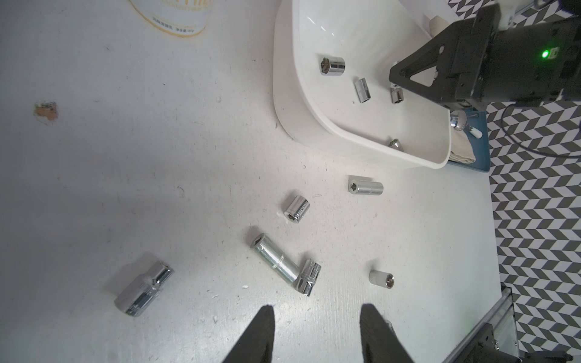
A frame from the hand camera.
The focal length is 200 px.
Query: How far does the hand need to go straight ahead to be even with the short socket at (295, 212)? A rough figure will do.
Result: 10cm
